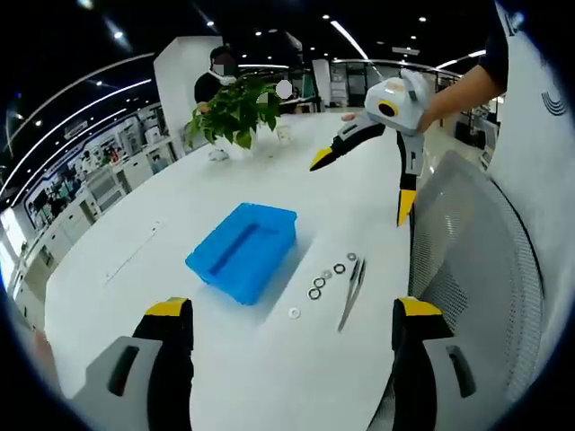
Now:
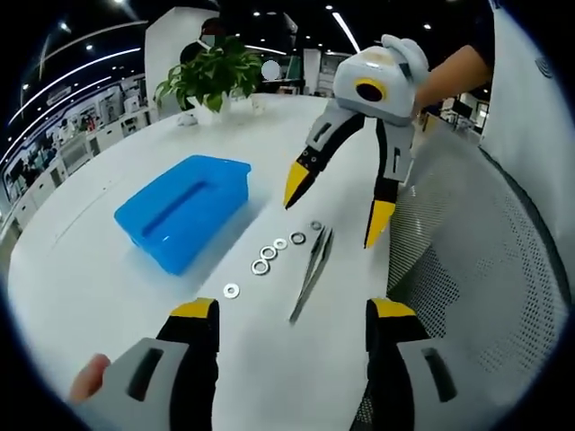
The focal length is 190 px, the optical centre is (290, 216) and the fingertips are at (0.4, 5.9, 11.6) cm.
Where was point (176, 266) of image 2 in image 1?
[249, 297]
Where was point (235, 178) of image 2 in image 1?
[284, 222]
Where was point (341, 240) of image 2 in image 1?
[372, 266]
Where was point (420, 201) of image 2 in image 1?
[435, 223]
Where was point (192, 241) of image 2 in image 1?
[261, 279]
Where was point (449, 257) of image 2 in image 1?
[459, 271]
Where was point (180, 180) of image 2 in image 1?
[235, 225]
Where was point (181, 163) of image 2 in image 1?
[234, 211]
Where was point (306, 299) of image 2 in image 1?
[347, 316]
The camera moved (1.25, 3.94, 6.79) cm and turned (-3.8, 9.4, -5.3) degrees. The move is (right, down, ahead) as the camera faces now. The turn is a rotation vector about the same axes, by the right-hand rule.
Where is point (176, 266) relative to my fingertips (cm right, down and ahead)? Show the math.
Match in image 1: (249, 297)
Lens distortion: too large to triangulate
Depth by eye ≈ 16.2 cm
Right of the camera ≈ -11.5 cm
Down from the camera ≈ 5.0 cm
Offset = (right, down, depth) - fingertips = (-11.5, 5.0, 16.2) - (0.4, 5.9, 11.6) = (-11.9, -0.9, 4.6) cm
Between the fingers? no
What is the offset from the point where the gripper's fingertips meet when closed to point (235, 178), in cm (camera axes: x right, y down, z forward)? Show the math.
Match in image 1: (284, 222)
Lens distortion: too large to triangulate
Depth by eye ≈ 25.8 cm
Right of the camera ≈ -7.8 cm
Down from the camera ≈ -5.5 cm
Offset = (right, down, depth) - fingertips = (-7.8, -5.5, 25.8) - (0.4, 5.9, 11.6) = (-8.2, -11.4, 14.2) cm
Between the fingers? no
